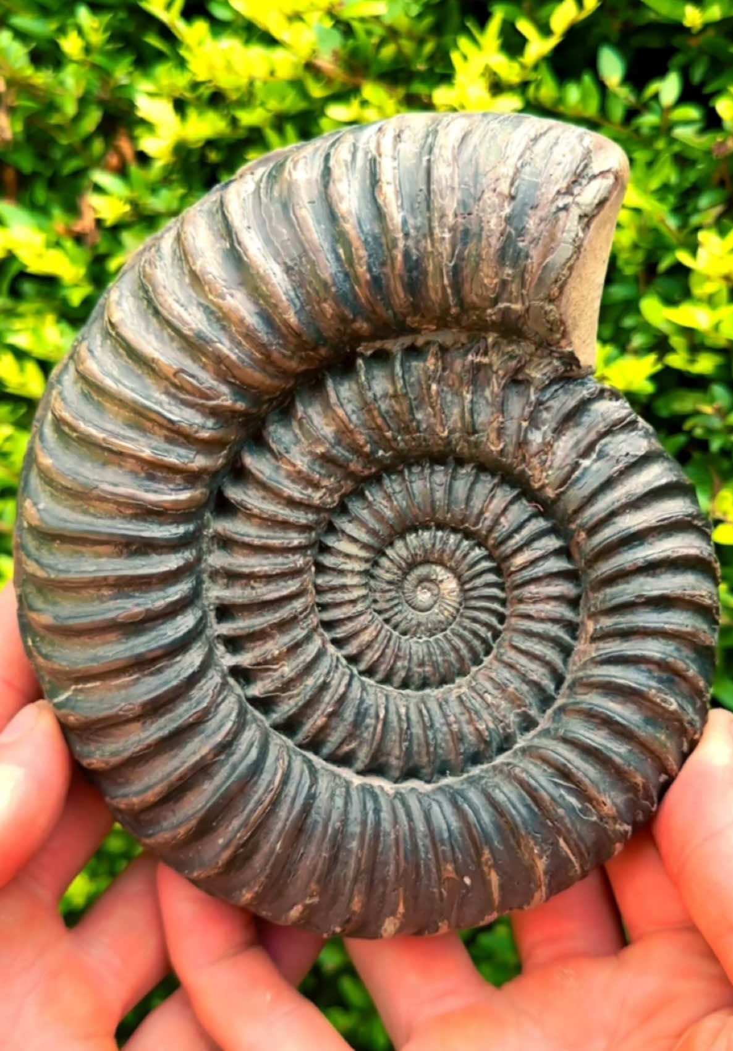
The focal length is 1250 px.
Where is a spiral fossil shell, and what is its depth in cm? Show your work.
Pixel: (369, 537)
Edges: (369, 127), (376, 935)
Apparent size = √((376 − 369)² + (935 − 127)²) = 808 px
Real size ≈ 13.0 cm
Distance = focal length × real size ÷ apparent size = 1250 × 13.0 ÷ 808 = 20.1 cm
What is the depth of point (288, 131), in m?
0.237
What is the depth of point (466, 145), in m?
0.191
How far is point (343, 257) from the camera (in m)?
0.190
